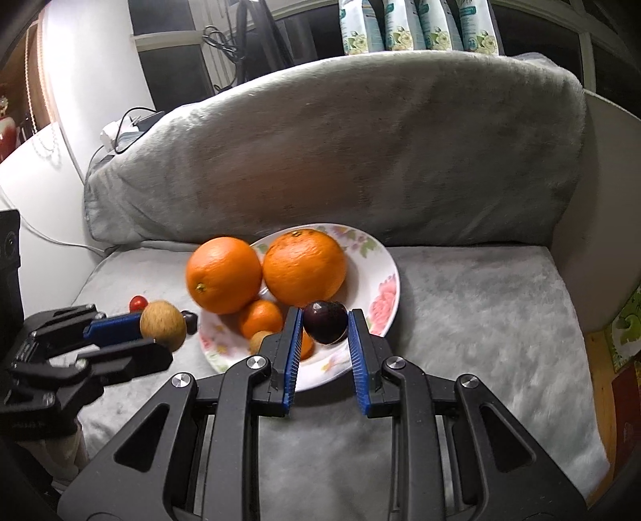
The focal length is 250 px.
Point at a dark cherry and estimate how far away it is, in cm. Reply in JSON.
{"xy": [323, 319], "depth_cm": 11.7}
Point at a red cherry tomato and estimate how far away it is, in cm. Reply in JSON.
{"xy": [139, 303], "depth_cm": 25.2}
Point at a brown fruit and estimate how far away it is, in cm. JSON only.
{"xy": [163, 324], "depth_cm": 10.0}
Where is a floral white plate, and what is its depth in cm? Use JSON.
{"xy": [370, 286], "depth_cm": 20.3}
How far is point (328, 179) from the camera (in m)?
0.226
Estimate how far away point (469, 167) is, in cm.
17.9
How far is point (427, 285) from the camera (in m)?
0.208
